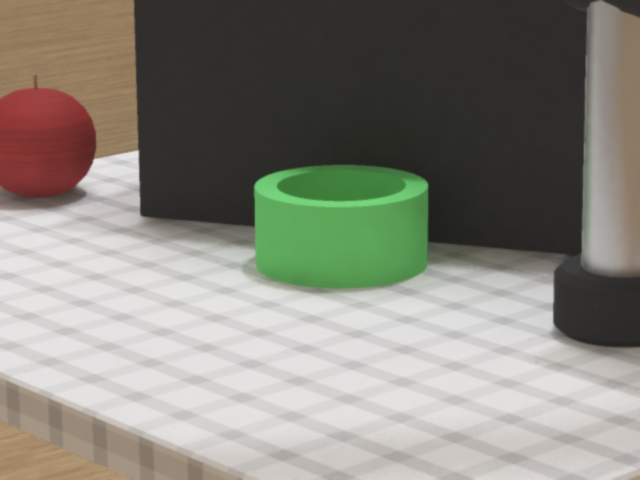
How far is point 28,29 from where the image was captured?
593.1 centimetres

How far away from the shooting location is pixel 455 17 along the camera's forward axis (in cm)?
133.7

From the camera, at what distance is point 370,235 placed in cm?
128.8

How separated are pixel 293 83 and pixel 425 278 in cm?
15.8

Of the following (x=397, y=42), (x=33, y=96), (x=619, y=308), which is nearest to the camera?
(x=619, y=308)

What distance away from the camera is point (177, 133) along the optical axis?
142.0 centimetres

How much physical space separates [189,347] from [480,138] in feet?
0.843

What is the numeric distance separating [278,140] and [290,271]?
125 millimetres

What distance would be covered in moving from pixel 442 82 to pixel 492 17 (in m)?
0.051

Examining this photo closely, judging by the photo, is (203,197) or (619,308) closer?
(619,308)

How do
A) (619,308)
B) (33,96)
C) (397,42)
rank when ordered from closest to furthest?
1. (619,308)
2. (397,42)
3. (33,96)

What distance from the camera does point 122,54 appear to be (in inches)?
219.66

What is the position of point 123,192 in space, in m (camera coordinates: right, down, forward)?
(-0.131, -0.032, 1.515)

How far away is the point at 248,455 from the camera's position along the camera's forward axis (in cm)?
103.7

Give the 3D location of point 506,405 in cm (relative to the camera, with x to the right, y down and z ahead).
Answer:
(9.0, 8.0, 110.0)

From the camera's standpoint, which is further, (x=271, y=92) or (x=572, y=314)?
(x=271, y=92)

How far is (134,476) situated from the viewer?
1.078 metres

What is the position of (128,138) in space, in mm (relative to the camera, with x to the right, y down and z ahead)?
(-395, -209, 4677)

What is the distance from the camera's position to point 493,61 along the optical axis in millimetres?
1336

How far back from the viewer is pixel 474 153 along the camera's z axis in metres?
1.354

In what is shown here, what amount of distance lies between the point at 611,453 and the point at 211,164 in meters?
0.455

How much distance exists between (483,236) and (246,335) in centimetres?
21.4
